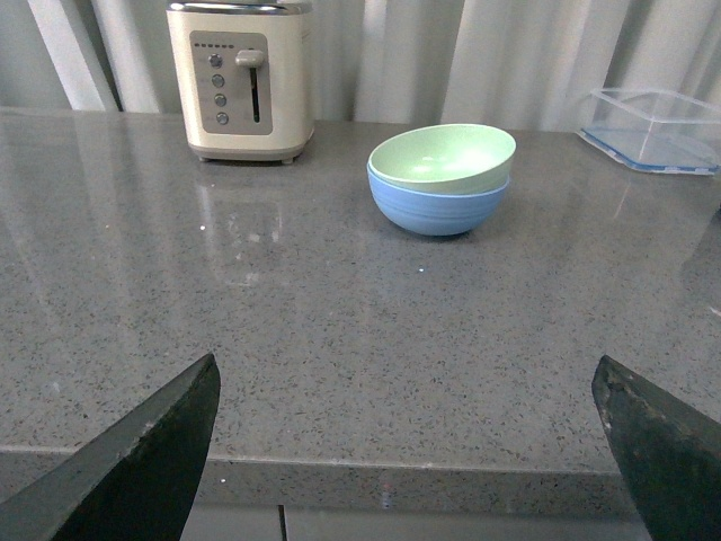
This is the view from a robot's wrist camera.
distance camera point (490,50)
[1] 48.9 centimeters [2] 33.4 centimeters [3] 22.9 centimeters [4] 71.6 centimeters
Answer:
4
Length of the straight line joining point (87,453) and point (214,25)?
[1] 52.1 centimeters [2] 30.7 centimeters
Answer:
1
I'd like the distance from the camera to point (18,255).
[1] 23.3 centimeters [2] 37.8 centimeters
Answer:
2
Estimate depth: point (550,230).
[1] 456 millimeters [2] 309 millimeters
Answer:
1
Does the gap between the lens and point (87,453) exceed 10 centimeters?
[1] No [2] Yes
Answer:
1
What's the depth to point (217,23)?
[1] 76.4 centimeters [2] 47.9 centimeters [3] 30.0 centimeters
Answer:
2
